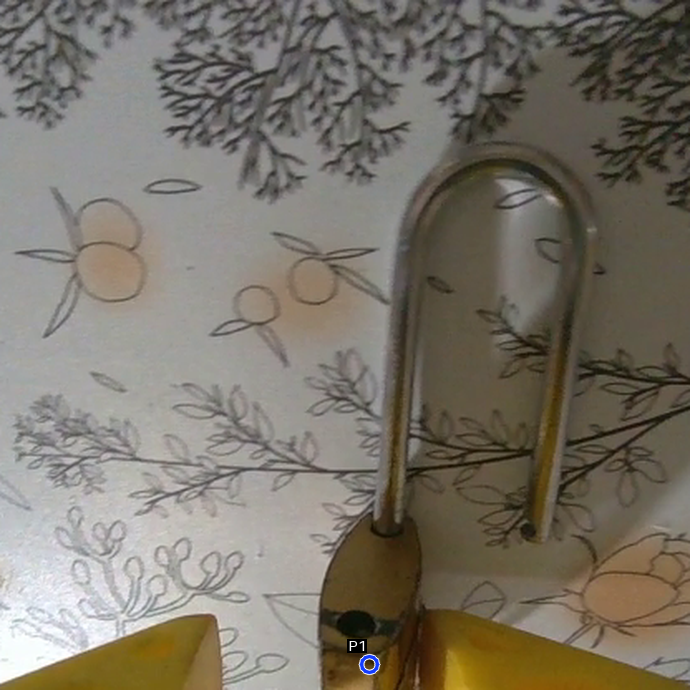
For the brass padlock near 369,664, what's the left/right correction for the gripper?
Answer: 0.6 cm right
